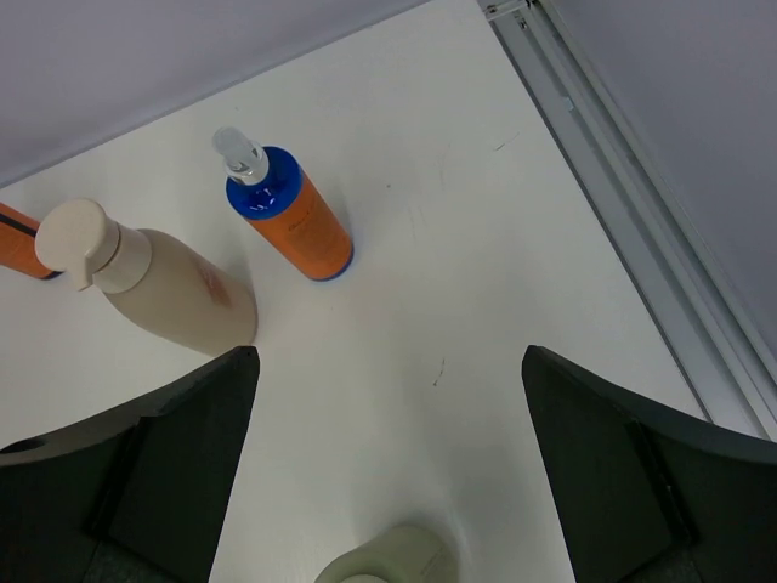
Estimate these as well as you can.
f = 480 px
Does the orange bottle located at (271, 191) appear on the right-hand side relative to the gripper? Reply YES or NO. NO
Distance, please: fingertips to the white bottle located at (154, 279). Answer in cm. 24.2 centimetres
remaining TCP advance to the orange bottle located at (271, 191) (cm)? 18.3 centimetres
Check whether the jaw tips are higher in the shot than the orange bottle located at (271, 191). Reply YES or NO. NO
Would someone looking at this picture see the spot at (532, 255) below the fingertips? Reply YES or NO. NO
